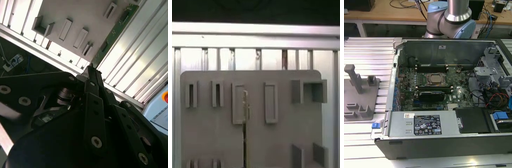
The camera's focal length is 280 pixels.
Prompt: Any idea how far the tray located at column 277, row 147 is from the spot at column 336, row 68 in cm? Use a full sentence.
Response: The actual distance between the tray located at column 277, row 147 and the spot at column 336, row 68 is close to 15.1 centimeters.

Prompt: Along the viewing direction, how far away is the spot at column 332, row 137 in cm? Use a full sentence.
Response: Looking through the camera, the spot at column 332, row 137 is about 44.2 centimeters away.

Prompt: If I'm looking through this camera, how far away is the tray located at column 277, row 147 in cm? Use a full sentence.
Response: The camera is separated from the tray located at column 277, row 147 by 41.8 centimeters.

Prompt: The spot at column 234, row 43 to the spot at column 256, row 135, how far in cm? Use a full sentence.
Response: distance from the spot at column 234, row 43 to the spot at column 256, row 135 is roughly 13.8 centimeters

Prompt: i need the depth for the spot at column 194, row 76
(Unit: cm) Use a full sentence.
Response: The range from the camera to the spot at column 194, row 76 is 39.5 centimeters.

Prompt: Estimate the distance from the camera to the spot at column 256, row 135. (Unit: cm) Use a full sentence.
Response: Along the camera's viewing axis, the spot at column 256, row 135 is 41.1 centimeters out.

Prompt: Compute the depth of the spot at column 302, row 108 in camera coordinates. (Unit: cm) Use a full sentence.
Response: In camera coordinates, the spot at column 302, row 108 has a depth of 42.5 centimeters.

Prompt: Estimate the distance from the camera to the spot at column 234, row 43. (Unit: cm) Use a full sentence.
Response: From where the picture was taken, the spot at column 234, row 43 is about 41.4 centimeters away.

